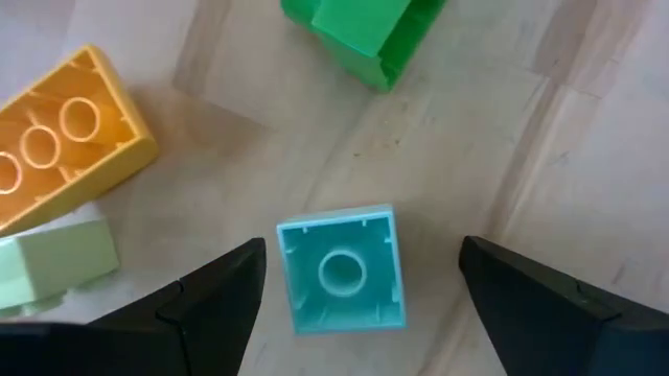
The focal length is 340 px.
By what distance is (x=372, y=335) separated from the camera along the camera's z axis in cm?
11.5

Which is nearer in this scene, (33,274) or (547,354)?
(547,354)

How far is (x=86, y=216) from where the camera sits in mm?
127

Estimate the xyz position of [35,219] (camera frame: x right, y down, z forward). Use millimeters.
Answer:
(-98, 9, 108)

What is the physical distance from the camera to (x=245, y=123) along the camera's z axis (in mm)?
115

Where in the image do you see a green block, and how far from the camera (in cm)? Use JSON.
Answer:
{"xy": [368, 30], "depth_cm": 7.5}

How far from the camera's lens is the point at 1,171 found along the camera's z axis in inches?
4.13

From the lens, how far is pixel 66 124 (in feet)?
0.327

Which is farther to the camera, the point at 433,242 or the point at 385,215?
the point at 433,242

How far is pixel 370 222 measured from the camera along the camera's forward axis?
0.296 ft

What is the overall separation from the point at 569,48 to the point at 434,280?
3.18 inches

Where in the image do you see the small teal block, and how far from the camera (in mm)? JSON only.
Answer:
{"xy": [342, 268], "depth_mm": 95}

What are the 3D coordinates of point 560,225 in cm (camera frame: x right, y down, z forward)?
(6.9, 1.0, 10.3)

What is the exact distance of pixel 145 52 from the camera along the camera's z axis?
0.118 meters

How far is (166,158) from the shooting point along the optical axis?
4.72 inches

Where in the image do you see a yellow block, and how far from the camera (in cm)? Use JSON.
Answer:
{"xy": [64, 132], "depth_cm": 9.9}

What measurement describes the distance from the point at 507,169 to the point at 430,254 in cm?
3.6

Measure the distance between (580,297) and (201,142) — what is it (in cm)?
11.5

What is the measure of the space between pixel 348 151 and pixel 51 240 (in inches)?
3.82
